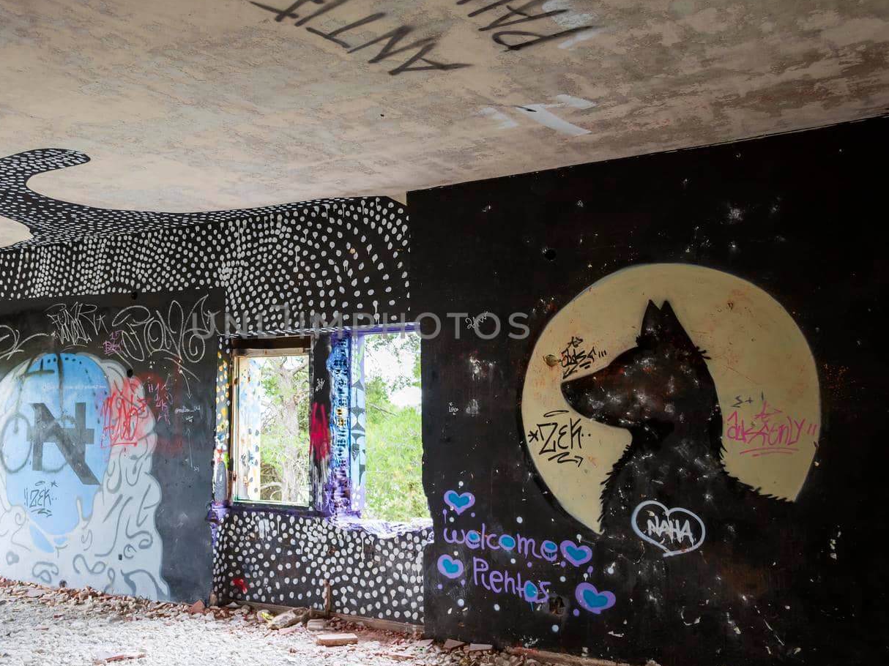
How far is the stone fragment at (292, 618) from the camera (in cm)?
517.2
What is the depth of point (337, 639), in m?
4.750
